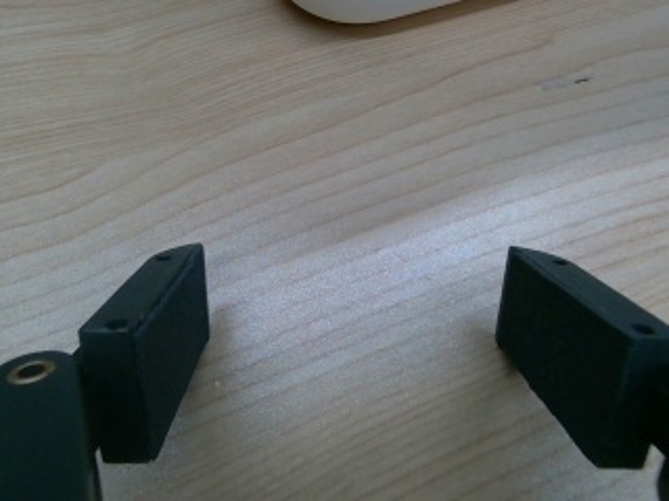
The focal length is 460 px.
camera depth of the point at (189, 284) (cm)	8
deeper of the point at (101, 239) and the point at (203, 439)	point at (101, 239)
the point at (421, 59) camera distance (cm)	16
